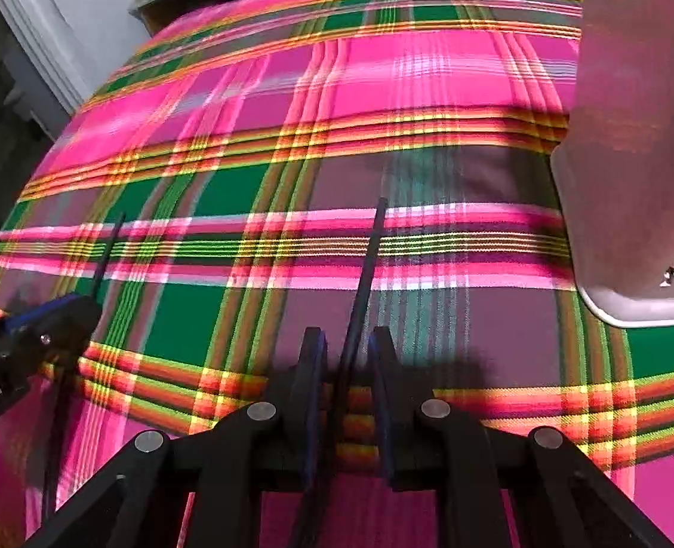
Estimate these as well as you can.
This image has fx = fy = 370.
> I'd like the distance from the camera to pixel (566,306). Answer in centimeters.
The depth is 11.6 centimeters.
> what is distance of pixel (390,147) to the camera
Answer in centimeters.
The camera is 17.5 centimeters from pixel (390,147).
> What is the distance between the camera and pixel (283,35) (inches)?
11.1 inches.
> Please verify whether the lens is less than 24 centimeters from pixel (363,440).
yes
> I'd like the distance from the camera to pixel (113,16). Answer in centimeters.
Its depth is about 84.7 centimeters.
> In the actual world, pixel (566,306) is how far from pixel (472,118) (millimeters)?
I get 110 millimeters.
